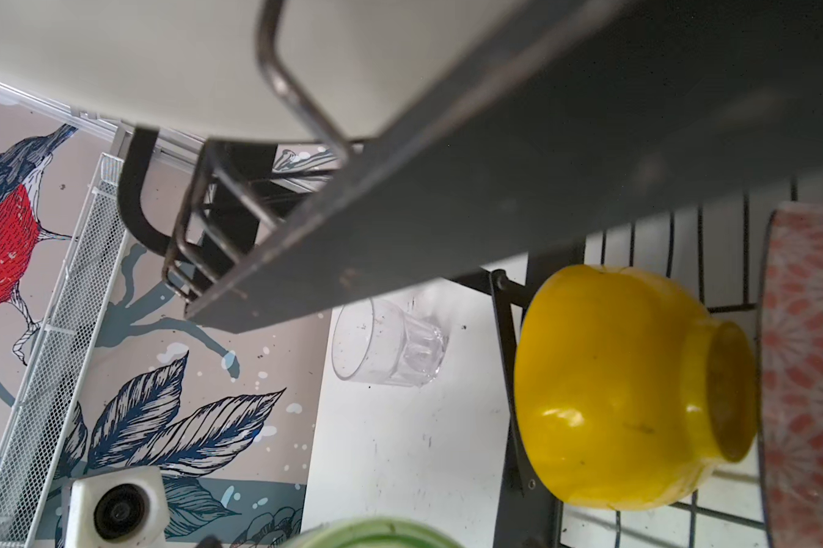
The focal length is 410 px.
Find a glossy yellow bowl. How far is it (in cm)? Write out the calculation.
Location: (635, 374)
Edge pixels: (629, 509), (642, 271)
Size in the image = √((642 − 629)² + (509 − 271)²) = 238 px
Physical size ≈ 9.4 cm
Distance from the camera = focal length × physical size / size in the image = 410 × 9.4 / 238 = 16.2 cm
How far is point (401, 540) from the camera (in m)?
0.09
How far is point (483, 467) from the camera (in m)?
0.34
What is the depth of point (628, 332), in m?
0.16
